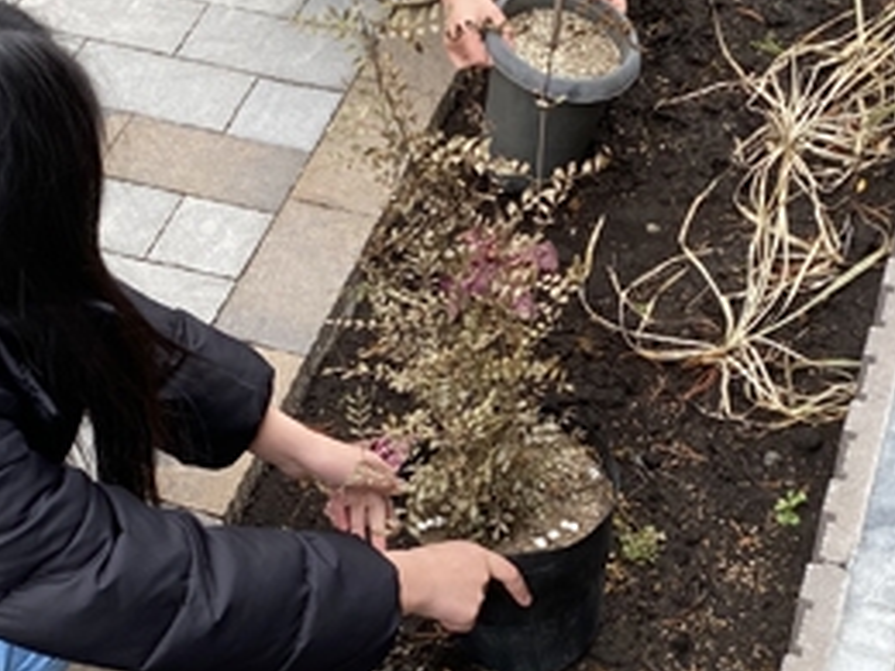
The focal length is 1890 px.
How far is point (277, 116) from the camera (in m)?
3.676
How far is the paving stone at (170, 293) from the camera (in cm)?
333.4
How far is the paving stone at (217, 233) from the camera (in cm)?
342.4
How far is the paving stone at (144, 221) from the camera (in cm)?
346.5
